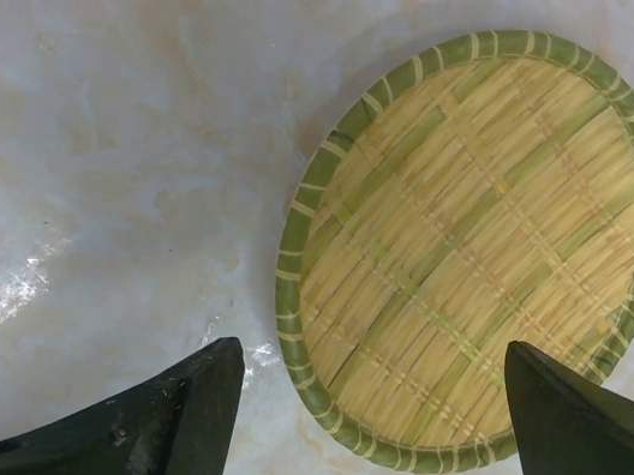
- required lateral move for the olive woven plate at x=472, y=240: right
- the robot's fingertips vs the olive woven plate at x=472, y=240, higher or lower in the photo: lower
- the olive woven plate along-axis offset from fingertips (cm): 6.9
